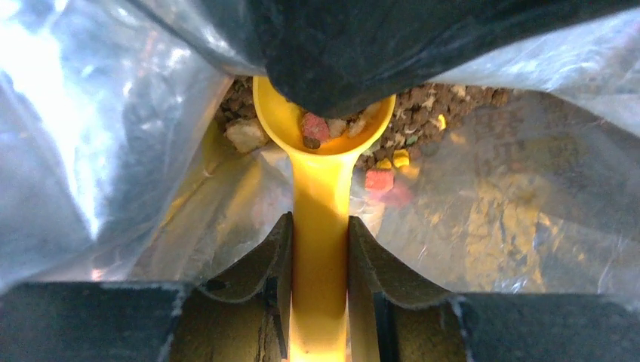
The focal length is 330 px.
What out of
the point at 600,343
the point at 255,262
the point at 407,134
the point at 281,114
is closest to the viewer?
the point at 600,343

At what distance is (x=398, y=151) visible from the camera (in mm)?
174

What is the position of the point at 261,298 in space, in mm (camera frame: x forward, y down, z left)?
(64, 23, 13)

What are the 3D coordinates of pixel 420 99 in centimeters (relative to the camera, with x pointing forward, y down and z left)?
(15.4, -4.0, -4.4)

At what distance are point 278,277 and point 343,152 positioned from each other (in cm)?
4.7

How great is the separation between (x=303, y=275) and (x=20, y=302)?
90 mm

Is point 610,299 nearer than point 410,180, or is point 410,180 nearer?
point 610,299

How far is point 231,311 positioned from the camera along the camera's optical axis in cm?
4.3

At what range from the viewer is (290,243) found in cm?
11.4

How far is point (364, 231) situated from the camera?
12.1 cm

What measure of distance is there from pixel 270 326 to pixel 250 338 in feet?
0.038

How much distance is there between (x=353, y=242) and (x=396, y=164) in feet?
0.247

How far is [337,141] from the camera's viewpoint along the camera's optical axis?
0.113m

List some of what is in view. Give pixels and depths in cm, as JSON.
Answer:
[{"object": "pet food", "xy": [423, 105], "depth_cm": 15.6}, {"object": "yellow scoop", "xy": [321, 188], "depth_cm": 11.6}]

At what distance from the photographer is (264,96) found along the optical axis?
0.358 feet

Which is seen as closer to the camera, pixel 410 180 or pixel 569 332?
pixel 569 332

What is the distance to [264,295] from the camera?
0.068 metres

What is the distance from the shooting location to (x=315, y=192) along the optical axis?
11.7cm
